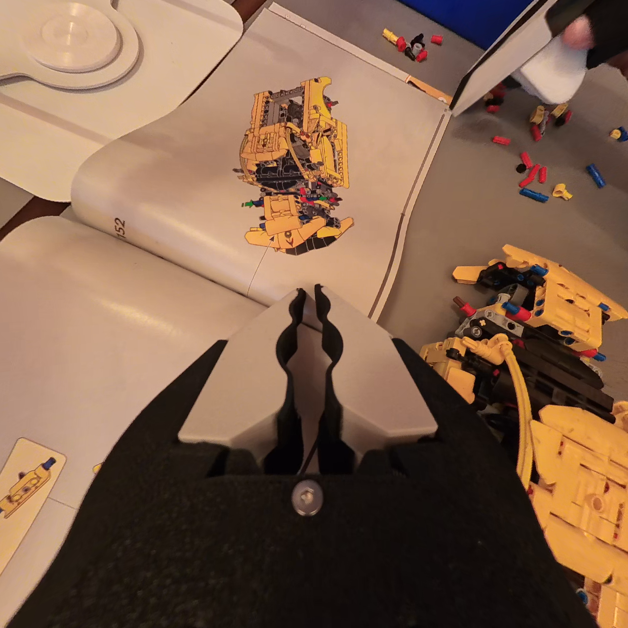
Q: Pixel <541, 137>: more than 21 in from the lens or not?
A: no
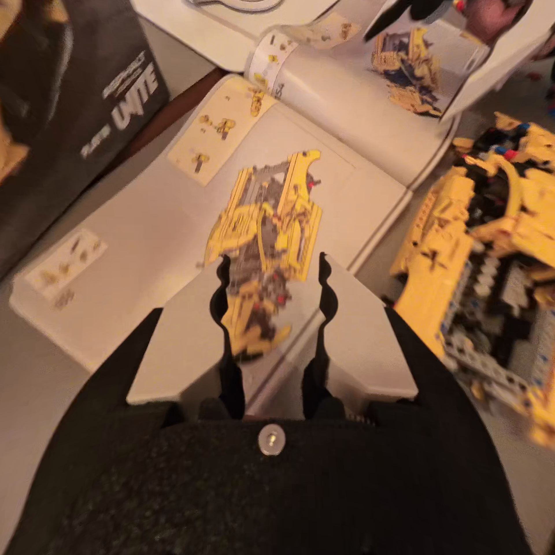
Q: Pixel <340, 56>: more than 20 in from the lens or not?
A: no
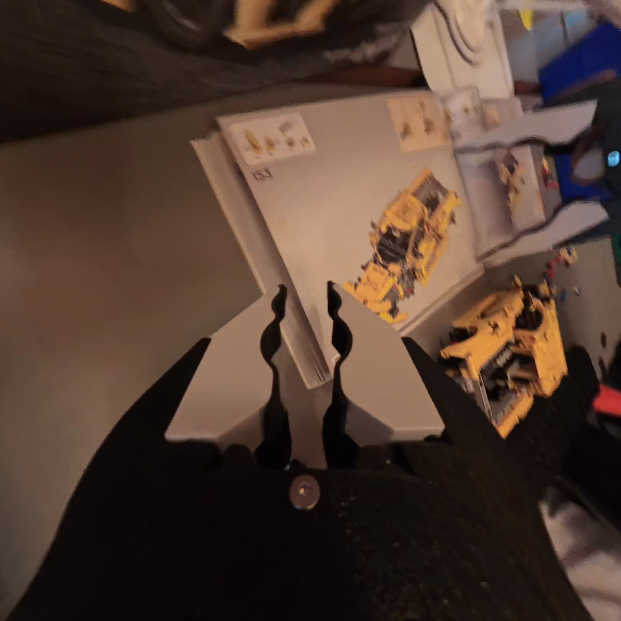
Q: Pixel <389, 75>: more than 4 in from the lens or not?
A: yes
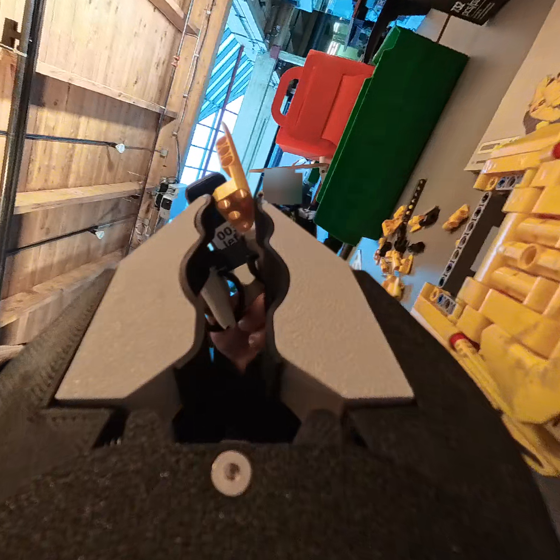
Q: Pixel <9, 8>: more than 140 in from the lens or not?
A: no
